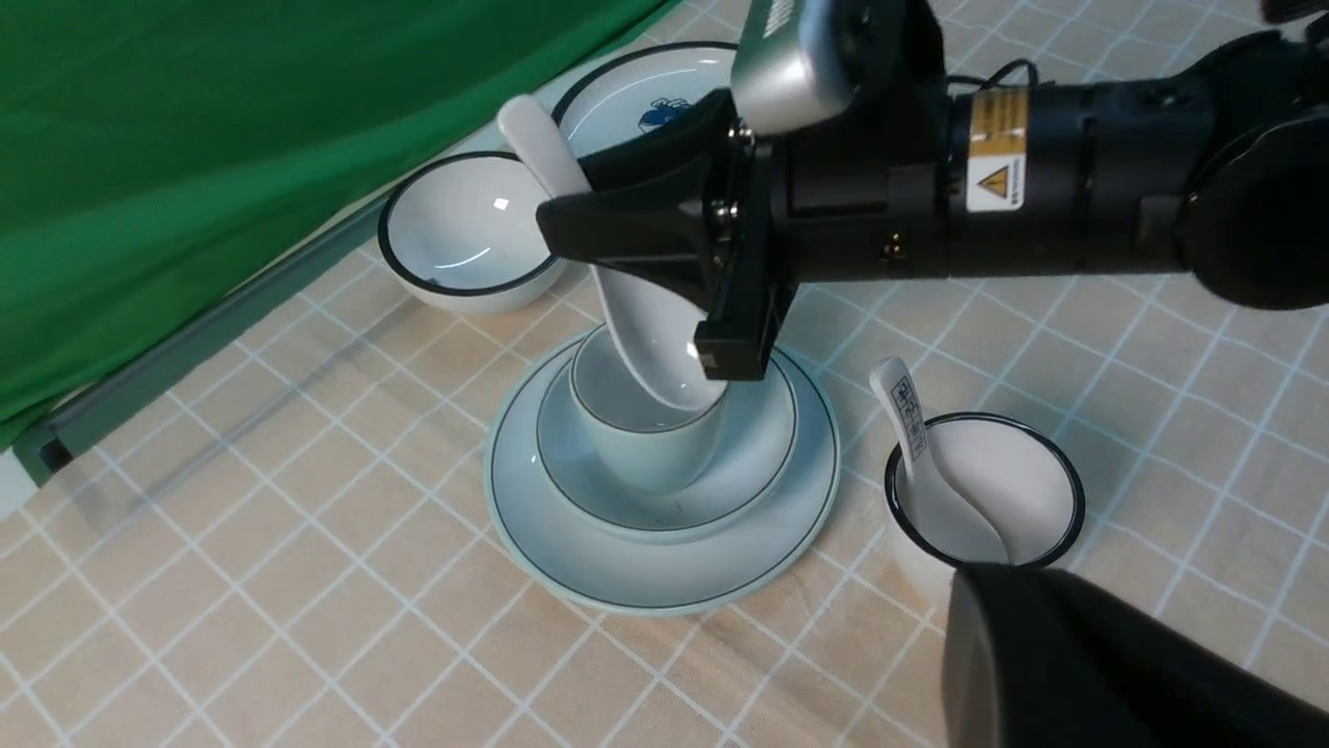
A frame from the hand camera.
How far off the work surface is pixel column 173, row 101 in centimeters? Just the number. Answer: 11.5
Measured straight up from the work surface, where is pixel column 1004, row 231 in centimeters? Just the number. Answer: 21.8
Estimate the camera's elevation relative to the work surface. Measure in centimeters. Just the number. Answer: 41.4
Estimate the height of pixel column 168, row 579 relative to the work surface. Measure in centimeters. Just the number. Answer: 0.0
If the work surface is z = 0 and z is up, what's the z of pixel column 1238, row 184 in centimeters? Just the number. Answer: 24.8
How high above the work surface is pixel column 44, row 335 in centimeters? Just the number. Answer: 4.1
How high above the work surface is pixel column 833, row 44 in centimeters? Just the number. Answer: 28.2
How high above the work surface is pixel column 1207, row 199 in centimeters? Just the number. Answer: 24.2
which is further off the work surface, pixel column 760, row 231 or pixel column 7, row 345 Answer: pixel column 760, row 231
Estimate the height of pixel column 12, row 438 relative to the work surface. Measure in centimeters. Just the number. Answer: 0.0
